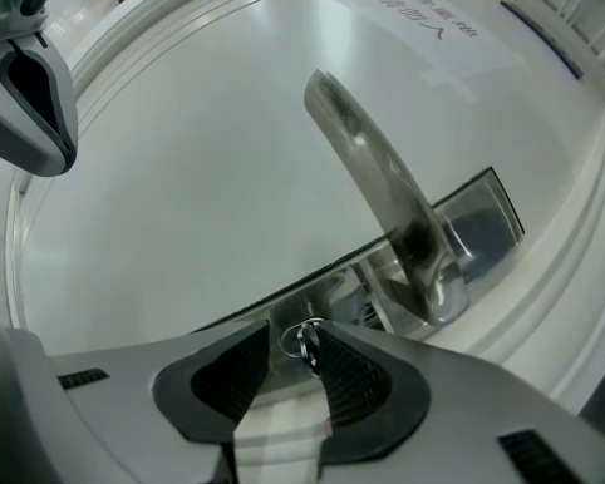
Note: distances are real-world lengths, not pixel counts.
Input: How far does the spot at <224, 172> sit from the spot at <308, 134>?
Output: ~8.1 centimeters
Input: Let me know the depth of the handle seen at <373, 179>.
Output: ~7.3 centimeters
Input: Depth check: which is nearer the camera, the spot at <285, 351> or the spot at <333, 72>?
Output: the spot at <285, 351>
